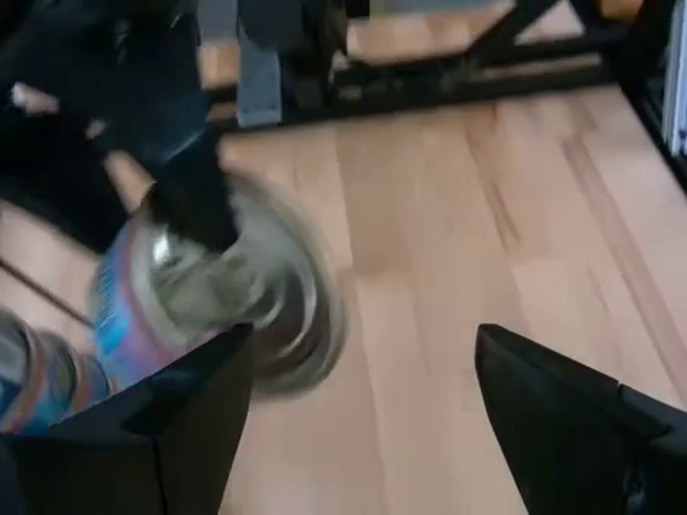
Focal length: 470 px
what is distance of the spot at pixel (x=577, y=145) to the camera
From the viewpoint of this photo, the spot at pixel (x=577, y=145) is 49.4cm away.
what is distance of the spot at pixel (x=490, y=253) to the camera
From the viewpoint of this photo, the spot at pixel (x=490, y=253) is 43.6cm away.
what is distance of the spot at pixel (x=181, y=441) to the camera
From the viewpoint of this photo, the spot at pixel (x=181, y=441) is 6.0cm away.
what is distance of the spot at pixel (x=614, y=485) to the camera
From the viewpoint of this photo, the spot at pixel (x=614, y=485) is 6.5cm away.
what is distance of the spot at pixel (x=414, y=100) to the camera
From the viewpoint of this photo, the spot at pixel (x=414, y=100) is 52.4cm away.
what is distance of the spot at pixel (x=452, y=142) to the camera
From the viewpoint of this photo, the spot at pixel (x=452, y=142) is 50.6cm away.
